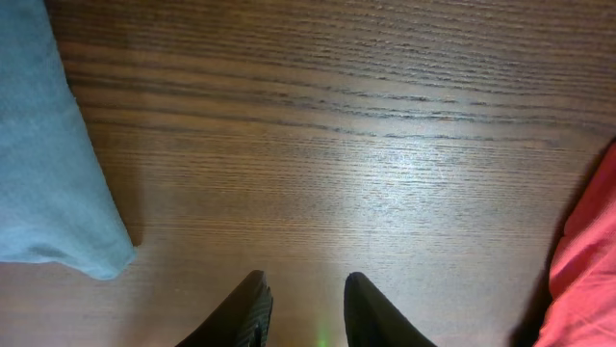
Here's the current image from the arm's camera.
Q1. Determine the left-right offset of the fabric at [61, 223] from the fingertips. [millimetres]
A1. Left: 125 mm.

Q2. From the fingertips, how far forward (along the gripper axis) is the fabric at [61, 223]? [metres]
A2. 0.060 m.

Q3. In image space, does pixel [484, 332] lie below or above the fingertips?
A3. Below.

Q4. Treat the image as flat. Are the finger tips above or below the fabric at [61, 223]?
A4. Below.

